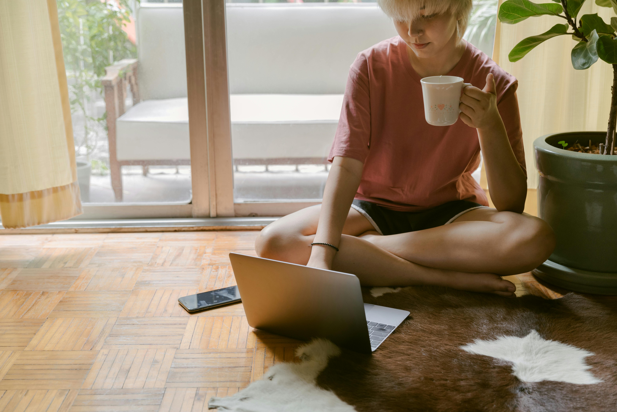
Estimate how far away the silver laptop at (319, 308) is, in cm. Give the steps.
Edges: (234, 274), (409, 313)
Physical size across the line of sight ≈ 38.3 cm
Apparent size = √((409 - 234)² + (313 - 274)²) = 179 px
Focal length ≈ 530 px
Depth = focal length · physical size / apparent size = 530 · 38.3 / 179 = 113.4 cm
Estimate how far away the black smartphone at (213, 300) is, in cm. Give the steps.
Edges: (181, 305), (239, 291)
Physical size across the line of sight ≈ 16.2 cm
Apparent size = √((239 - 181)² + (305 - 291)²) = 60 px
Depth = focal length · physical size / apparent size = 530 · 16.2 / 60 = 143.1 cm
